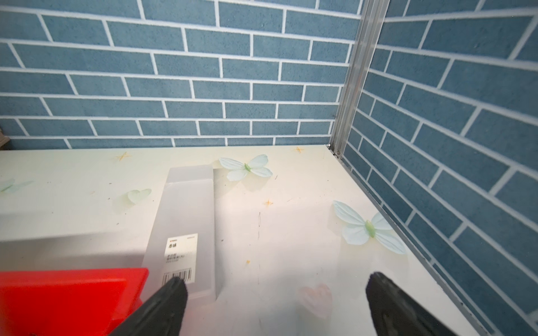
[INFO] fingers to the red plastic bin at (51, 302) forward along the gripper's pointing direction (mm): 23
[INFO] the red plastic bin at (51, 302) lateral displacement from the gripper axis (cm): 16.8 left
